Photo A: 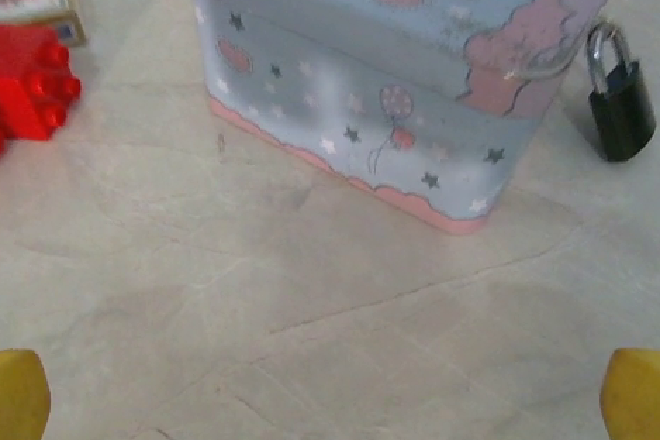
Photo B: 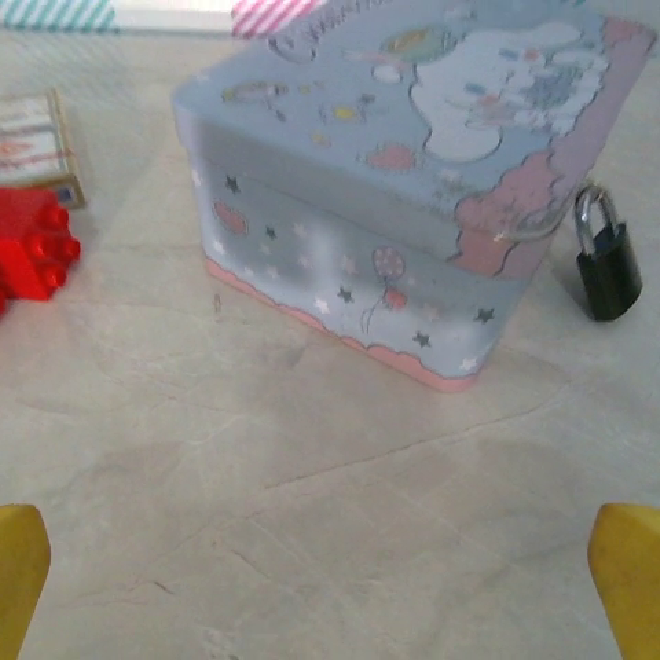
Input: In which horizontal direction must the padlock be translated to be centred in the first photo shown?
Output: left
